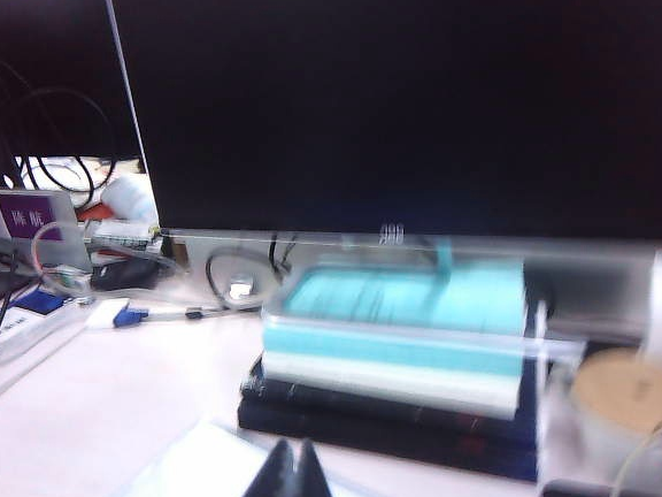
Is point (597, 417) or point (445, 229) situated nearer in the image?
point (597, 417)

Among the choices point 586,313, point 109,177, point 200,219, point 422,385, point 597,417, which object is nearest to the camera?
point 597,417

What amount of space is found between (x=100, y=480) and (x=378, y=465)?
0.261 meters

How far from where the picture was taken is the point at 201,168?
0.541m

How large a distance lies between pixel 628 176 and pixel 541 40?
0.132 metres

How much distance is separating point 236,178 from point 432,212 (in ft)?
0.660

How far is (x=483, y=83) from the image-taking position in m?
0.425

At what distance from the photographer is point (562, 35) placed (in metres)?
0.394

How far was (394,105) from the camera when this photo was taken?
0.453 meters

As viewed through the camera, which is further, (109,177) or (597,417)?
(109,177)

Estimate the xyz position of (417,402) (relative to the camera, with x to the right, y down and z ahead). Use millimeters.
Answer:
(81, 143, 487)

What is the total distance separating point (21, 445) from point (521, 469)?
0.495 m

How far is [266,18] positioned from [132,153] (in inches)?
20.20

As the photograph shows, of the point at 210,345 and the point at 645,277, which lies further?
the point at 210,345

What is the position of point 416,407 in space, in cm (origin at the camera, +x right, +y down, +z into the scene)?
(7.9, 14.7, 48.1)

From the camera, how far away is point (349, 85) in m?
0.458

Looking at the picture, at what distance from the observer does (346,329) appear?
51.4 centimetres

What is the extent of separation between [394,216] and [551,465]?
26.3 centimetres

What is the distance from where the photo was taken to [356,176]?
0.493 meters

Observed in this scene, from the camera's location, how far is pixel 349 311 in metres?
0.549

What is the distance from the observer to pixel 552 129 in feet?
1.392

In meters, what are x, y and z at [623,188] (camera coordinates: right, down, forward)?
(0.243, -0.050, 0.428)

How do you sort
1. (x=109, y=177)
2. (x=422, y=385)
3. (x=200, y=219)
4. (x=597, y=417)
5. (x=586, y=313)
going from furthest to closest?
(x=109, y=177)
(x=586, y=313)
(x=200, y=219)
(x=422, y=385)
(x=597, y=417)
